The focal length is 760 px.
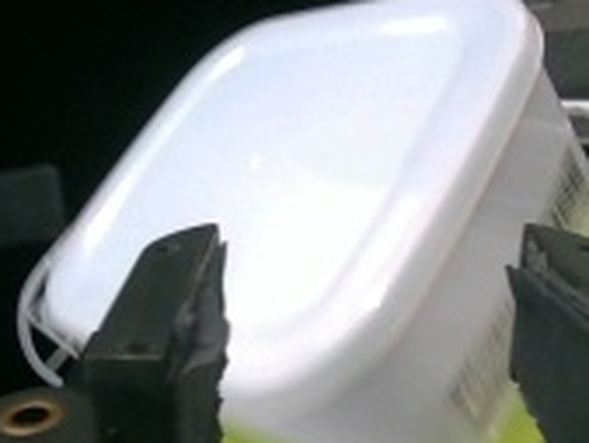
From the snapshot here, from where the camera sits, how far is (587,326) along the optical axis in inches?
3.30

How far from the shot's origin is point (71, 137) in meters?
1.20

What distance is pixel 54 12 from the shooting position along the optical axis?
1.14 metres

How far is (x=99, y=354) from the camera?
0.08 m

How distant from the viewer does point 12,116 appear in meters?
1.14
